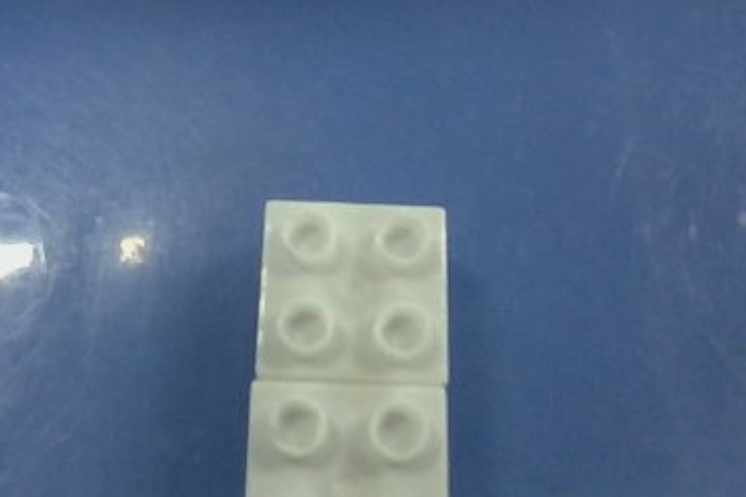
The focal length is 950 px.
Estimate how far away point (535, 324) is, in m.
0.179
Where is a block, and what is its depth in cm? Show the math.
Pixel: (353, 271)
Opposite edges: (261, 290), (444, 295)
Span in pixels = sqrt((444 - 261)^2 + (295 - 290)^2) = 183 px
Real span: about 3.1 cm
Distance from the camera = focal length * real span / span in pixels = 950 * 3.1 / 183 = 16.1 cm
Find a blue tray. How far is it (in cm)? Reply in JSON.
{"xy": [21, 7], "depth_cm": 20.8}
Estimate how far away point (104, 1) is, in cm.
20.8
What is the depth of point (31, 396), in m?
0.175
